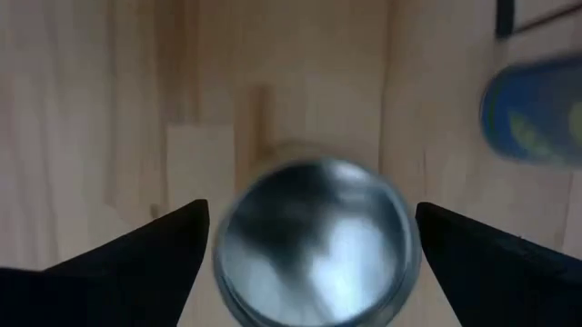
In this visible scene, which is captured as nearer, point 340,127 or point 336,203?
point 336,203

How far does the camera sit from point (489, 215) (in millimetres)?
203

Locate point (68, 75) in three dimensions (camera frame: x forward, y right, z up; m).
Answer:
(0.175, -0.135, 0.054)

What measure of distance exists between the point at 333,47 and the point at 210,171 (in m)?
0.109

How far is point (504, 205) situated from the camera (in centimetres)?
20.2

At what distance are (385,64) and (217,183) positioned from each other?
130 millimetres

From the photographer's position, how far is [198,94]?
181 millimetres

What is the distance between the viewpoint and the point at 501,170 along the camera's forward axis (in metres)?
0.199

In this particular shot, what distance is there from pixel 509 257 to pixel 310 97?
0.140 meters

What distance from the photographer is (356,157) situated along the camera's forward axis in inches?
7.55

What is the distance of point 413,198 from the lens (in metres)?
0.198

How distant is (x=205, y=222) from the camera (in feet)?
0.330

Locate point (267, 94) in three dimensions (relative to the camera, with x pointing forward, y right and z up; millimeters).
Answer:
(183, -16, 45)

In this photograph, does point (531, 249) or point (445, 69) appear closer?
point (531, 249)

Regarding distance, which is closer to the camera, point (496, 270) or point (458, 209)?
point (496, 270)

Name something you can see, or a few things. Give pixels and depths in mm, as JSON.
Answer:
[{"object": "silvery round lid", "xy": [314, 240], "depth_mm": 134}]

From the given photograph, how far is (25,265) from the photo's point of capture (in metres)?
0.188

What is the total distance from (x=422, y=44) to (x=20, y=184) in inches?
10.52
